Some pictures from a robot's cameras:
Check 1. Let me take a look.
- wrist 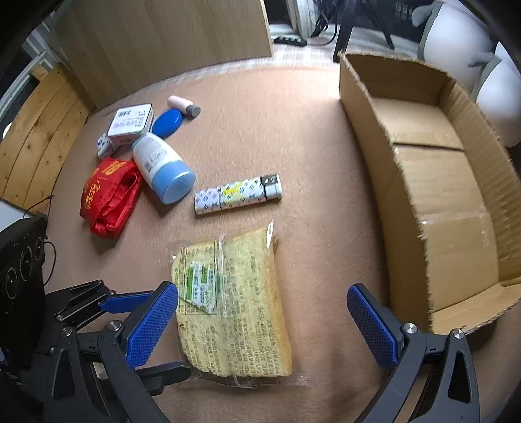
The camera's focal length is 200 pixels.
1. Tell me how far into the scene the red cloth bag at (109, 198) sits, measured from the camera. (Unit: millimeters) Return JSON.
{"result_mm": 184}
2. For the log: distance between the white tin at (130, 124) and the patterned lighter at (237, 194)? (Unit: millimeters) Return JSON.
{"result_mm": 225}
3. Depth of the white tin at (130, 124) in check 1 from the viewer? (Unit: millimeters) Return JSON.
{"result_mm": 229}
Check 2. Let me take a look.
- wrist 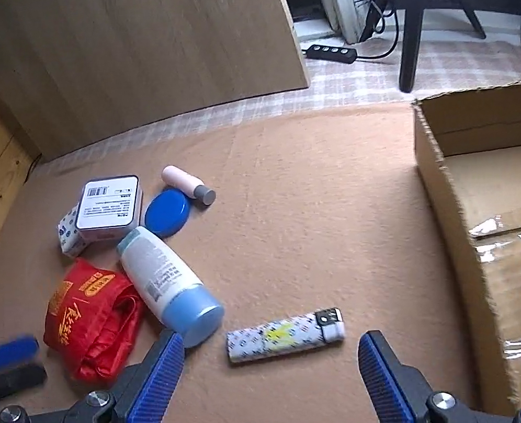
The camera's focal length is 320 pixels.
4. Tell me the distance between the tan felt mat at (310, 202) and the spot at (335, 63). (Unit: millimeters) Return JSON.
{"result_mm": 222}
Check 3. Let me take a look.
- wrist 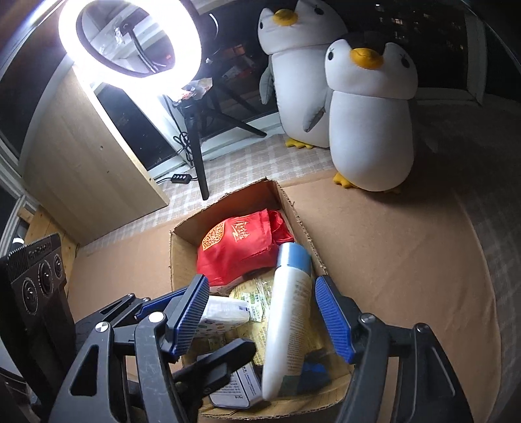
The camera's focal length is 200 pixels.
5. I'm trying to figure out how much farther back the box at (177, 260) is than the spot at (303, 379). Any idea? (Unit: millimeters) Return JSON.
{"result_mm": 112}
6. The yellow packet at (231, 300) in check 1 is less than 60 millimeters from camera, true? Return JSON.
{"result": false}
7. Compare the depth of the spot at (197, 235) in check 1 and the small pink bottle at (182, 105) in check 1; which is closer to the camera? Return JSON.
{"result": "spot at (197, 235) in check 1"}
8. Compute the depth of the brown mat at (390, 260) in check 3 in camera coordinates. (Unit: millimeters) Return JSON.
{"result_mm": 206}
